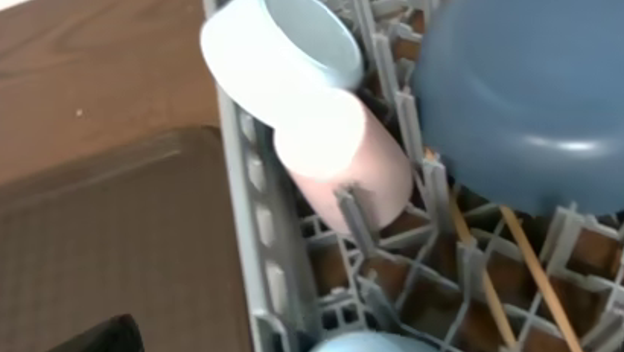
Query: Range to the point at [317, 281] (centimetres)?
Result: Approximately 34.3 centimetres.
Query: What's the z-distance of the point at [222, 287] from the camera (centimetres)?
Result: Approximately 36.7 centimetres.
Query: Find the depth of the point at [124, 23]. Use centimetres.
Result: Approximately 56.1 centimetres.
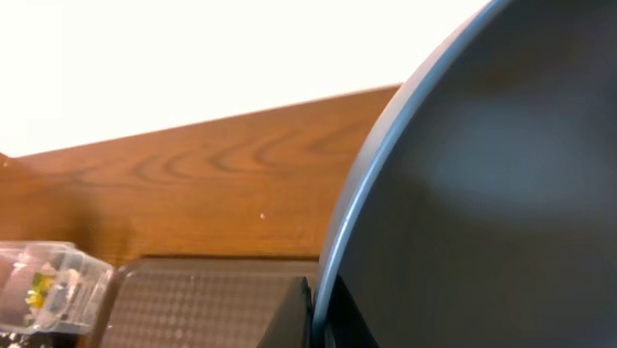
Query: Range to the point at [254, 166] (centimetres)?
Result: Approximately 61.4 centimetres.
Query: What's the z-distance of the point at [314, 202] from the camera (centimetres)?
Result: Approximately 53.5 centimetres.
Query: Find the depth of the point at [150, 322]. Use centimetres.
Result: Approximately 53.7 centimetres.
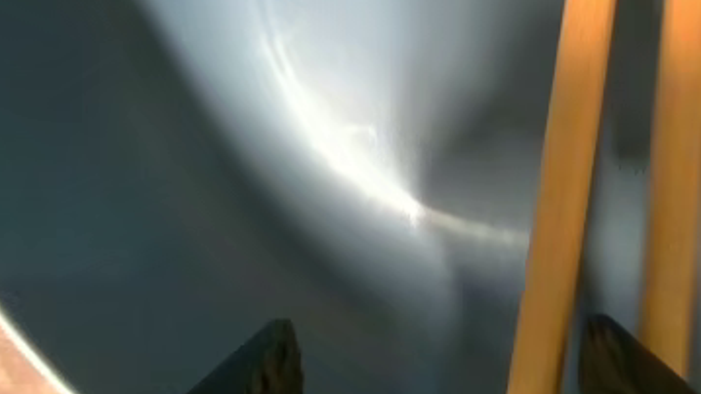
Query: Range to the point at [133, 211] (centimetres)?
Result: Approximately 12.0 centimetres.
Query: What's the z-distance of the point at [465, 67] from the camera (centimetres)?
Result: Approximately 12.6 centimetres.
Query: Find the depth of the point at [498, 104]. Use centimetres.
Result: Approximately 12.6 centimetres.
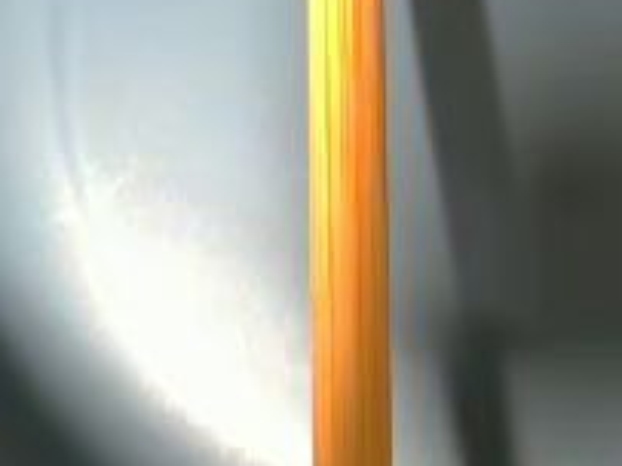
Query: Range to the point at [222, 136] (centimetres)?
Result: Approximately 13.0 centimetres.
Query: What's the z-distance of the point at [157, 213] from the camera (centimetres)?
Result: Approximately 13.2 centimetres.
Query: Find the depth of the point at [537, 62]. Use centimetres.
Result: Approximately 12.6 centimetres.
